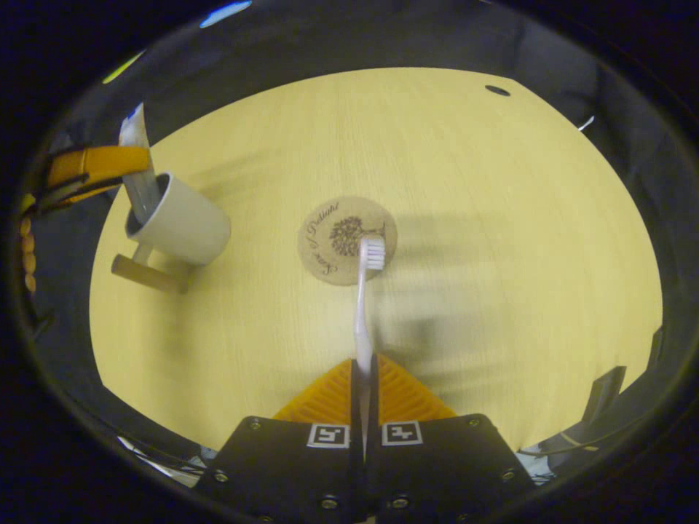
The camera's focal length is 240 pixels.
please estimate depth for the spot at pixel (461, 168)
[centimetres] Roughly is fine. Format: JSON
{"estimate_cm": 25}
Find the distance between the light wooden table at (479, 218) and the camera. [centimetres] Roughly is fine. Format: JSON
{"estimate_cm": 22}
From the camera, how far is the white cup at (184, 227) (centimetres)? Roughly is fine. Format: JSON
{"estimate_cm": 19}
